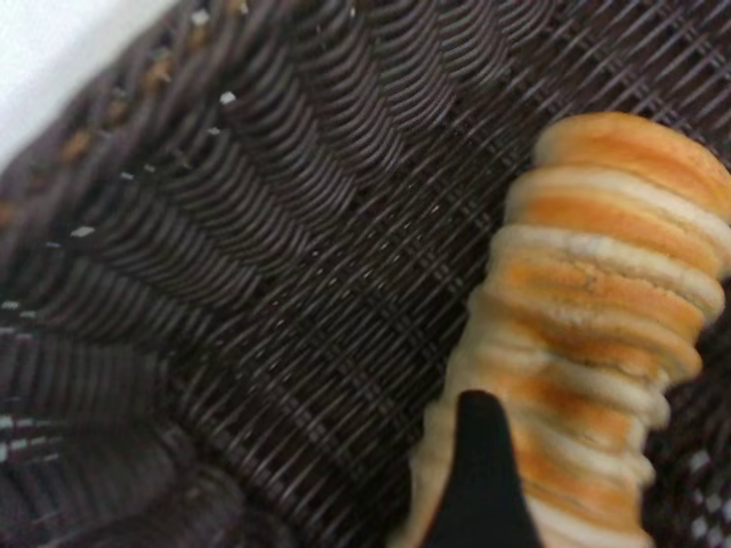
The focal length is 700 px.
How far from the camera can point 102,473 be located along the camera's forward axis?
22.8 cm

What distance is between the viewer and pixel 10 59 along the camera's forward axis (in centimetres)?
24.7

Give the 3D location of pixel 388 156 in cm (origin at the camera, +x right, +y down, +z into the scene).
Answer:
(0.6, -4.4, 24.6)

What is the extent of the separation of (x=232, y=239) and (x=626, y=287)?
114mm

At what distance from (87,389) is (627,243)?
173mm

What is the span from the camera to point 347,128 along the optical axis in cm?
22.3

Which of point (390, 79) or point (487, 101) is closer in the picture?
point (390, 79)

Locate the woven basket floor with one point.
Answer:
[286, 285]

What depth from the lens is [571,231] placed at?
185 mm

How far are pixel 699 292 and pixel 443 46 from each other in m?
0.12

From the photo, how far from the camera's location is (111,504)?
223 millimetres

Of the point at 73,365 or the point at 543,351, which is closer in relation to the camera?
the point at 543,351

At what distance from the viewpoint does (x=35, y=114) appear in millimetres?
243

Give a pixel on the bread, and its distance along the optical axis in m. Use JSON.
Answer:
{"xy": [605, 297], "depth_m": 0.179}

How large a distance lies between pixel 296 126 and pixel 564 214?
0.268 ft

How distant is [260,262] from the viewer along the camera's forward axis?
0.770 ft

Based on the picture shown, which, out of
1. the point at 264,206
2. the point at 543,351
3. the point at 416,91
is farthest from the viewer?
the point at 416,91

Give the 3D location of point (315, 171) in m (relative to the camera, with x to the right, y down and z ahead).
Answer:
(-0.018, -0.036, 0.225)

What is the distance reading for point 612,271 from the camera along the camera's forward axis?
180 millimetres
